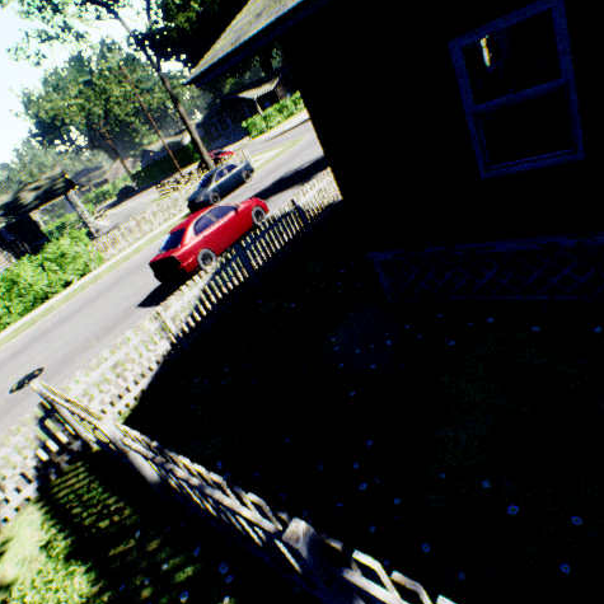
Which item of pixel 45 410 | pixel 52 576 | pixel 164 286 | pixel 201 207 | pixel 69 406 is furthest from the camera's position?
pixel 201 207

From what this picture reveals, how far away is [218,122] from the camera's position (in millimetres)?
72934

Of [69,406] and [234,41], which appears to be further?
[69,406]

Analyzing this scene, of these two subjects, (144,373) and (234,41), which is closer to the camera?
(234,41)

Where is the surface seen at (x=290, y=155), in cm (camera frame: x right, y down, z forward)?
(-87, -980, 2695)

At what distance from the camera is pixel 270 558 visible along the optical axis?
3881 millimetres

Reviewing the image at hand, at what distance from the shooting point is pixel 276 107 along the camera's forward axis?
180ft

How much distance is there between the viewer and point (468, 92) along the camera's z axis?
4.57 m

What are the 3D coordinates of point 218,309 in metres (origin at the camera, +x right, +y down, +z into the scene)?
(-2.01, 0.17, 9.48)

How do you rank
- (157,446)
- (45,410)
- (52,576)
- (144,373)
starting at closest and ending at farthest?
(157,446), (52,576), (45,410), (144,373)

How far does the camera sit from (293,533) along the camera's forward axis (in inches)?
102

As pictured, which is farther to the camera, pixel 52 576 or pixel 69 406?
pixel 69 406

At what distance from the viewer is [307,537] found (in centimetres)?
254

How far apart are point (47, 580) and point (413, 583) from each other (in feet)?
17.7

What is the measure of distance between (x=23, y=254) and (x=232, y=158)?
59.7ft

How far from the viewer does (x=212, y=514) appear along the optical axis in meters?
4.39

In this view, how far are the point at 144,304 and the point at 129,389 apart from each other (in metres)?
5.44

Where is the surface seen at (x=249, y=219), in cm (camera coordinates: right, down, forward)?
(-192, -296, 1437)

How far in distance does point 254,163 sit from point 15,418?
1021 inches

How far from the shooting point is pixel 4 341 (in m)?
17.2

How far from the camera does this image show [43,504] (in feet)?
21.7

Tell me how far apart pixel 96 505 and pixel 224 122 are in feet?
249

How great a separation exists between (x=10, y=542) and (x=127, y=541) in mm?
2566
